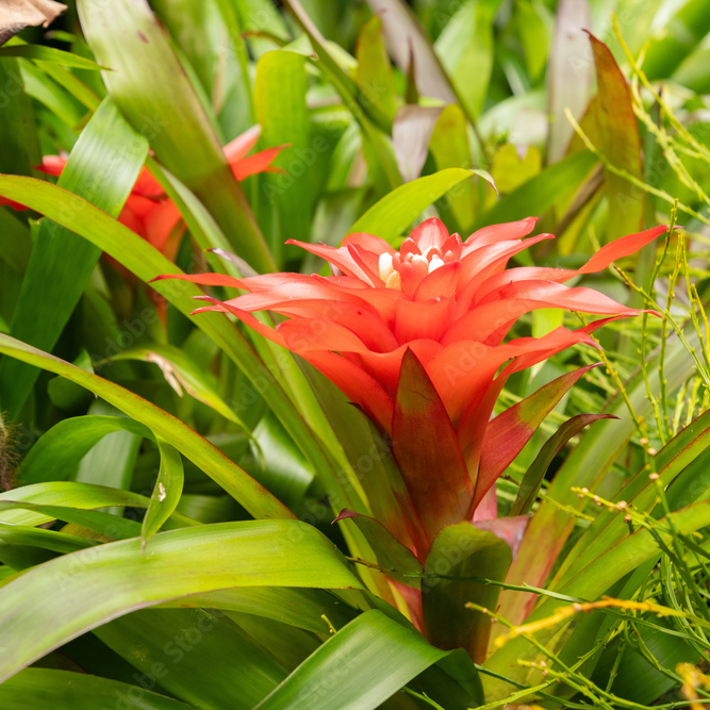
The nearer to the camera, of the flower rosette at (433, 359) and the long strap-shaped leaf at (150, 270), is the flower rosette.
